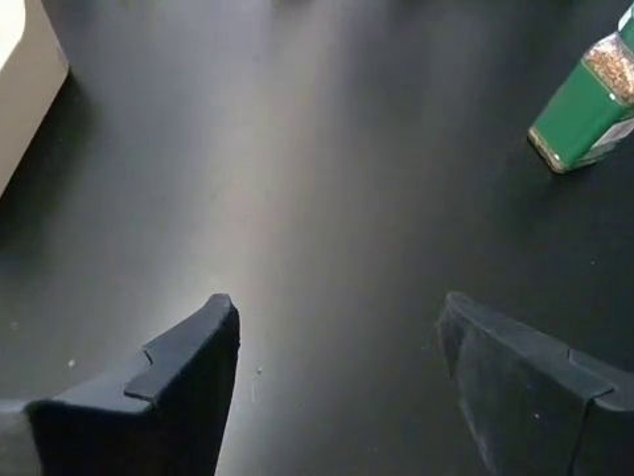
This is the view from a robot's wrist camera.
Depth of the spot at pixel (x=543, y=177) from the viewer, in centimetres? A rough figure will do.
32
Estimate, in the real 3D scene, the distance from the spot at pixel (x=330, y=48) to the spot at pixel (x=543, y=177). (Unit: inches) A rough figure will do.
8
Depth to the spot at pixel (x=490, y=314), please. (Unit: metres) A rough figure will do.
0.09
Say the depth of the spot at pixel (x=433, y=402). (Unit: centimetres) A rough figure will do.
24
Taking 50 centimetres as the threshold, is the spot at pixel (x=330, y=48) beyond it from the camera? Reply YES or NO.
NO.
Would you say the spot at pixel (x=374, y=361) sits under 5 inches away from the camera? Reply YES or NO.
NO.
